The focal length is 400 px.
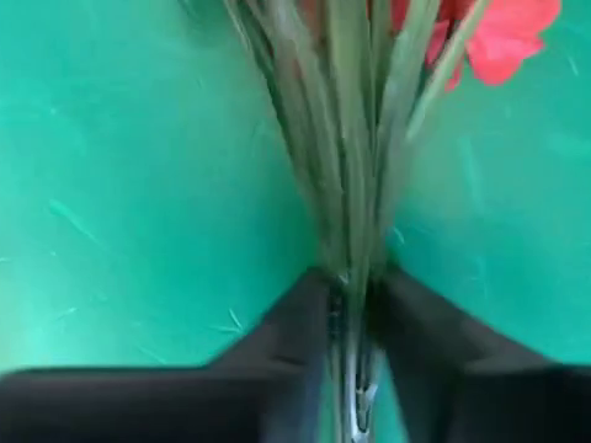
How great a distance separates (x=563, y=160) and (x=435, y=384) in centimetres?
6.6

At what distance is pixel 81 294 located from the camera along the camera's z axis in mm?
108

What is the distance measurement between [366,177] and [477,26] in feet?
0.134

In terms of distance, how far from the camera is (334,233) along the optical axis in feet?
0.307

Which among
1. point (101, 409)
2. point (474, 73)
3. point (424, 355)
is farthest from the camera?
point (474, 73)

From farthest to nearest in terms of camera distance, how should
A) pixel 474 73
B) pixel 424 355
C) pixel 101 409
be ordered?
pixel 474 73
pixel 424 355
pixel 101 409

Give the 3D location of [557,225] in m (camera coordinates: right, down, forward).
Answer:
(0.065, 0.001, 0.098)

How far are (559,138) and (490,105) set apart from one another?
0.063 ft

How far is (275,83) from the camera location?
0.090 m

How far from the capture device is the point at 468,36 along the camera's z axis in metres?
0.086

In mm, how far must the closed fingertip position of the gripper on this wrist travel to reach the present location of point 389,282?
20

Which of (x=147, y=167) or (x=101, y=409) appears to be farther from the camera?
(x=147, y=167)

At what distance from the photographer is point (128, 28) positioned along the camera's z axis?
3.91 inches

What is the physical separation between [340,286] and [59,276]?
0.075m

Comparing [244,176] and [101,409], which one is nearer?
[101,409]

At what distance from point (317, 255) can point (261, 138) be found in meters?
0.033

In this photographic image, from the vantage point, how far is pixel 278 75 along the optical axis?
89 mm

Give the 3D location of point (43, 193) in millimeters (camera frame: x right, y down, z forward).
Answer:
(-65, -7, 105)

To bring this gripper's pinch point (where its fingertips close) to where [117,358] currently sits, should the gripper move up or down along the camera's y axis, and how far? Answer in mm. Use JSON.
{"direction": "down", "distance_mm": 20}

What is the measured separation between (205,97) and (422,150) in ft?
0.178

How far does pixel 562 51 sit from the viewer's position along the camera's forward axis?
9.2cm

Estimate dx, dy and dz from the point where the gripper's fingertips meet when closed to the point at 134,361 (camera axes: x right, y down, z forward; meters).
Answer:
(-0.057, 0.020, 0.001)

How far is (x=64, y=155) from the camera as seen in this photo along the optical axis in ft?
0.337

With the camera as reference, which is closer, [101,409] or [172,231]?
[101,409]

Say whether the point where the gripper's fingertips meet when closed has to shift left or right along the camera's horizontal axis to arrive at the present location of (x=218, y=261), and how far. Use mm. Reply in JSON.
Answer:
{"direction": "left", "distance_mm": 33}

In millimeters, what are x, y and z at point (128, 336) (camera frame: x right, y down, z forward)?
(-46, 32, 111)

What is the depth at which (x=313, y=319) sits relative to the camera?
0.251 ft
